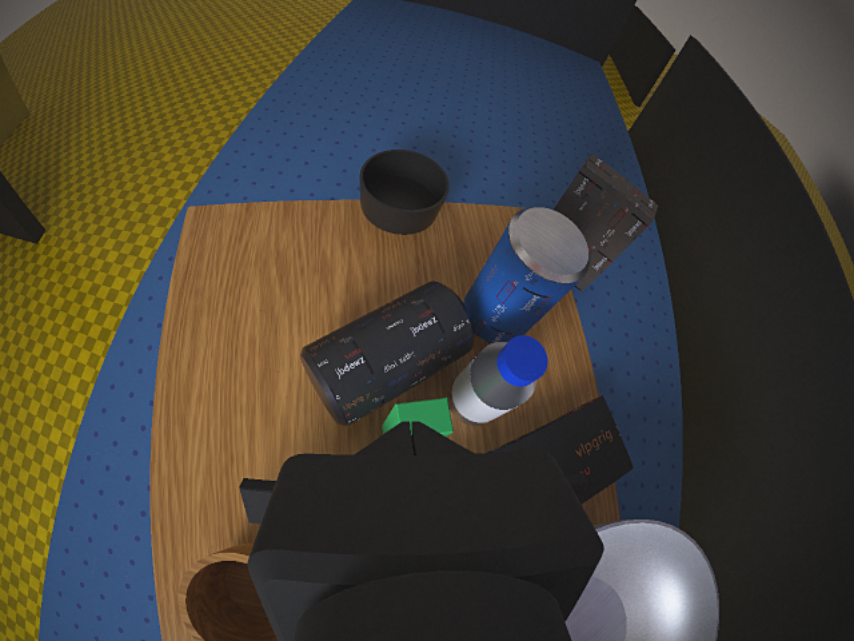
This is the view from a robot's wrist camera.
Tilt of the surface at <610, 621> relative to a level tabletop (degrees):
0 deg
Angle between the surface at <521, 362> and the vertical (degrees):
90 deg
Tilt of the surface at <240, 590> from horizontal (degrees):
0 deg
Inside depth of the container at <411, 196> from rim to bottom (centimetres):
4 cm
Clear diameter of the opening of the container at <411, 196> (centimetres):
8 cm
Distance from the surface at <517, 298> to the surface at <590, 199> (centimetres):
13 cm
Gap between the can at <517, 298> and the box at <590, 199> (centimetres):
6 cm
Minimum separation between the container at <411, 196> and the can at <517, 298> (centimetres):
8 cm
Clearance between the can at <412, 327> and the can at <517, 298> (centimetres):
2 cm
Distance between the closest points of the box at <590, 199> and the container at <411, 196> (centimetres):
10 cm
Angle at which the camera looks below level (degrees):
62 deg
